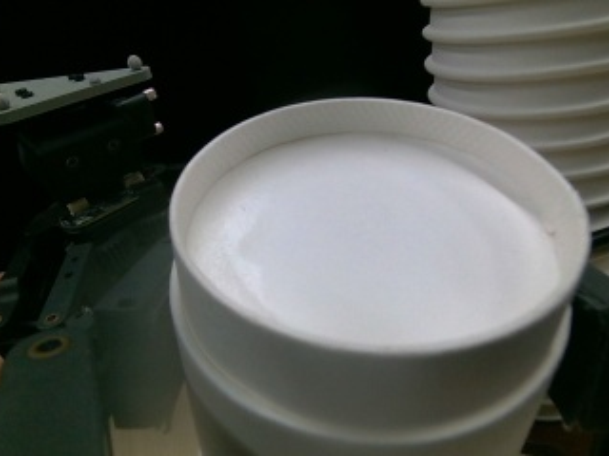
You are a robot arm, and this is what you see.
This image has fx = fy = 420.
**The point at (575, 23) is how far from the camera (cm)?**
About 12.0 cm from the camera.

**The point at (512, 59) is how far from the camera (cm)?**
About 13.3 cm from the camera.

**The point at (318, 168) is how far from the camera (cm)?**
About 9.0 cm from the camera.

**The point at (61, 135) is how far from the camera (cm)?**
About 17.6 cm from the camera.

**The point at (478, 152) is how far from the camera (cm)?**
About 9.1 cm from the camera.

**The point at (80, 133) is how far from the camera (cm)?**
About 18.0 cm from the camera.

